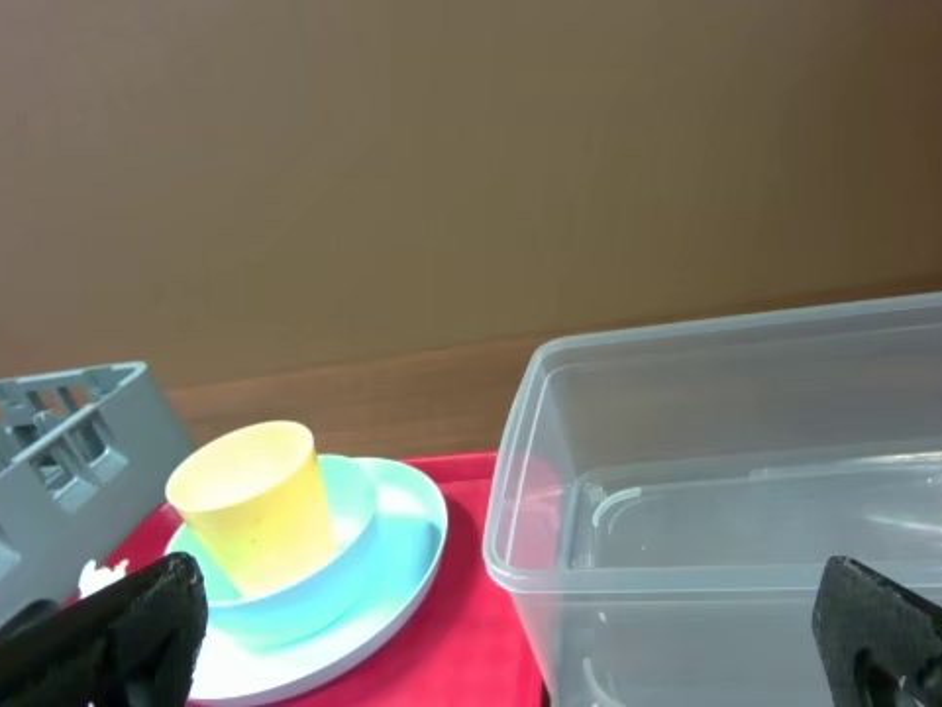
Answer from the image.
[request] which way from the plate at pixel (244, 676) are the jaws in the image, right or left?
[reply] right
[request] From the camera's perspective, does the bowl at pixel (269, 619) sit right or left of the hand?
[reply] left
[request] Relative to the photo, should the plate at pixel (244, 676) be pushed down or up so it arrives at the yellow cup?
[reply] up
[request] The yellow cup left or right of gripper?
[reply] left
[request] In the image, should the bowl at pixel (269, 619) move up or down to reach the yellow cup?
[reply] up
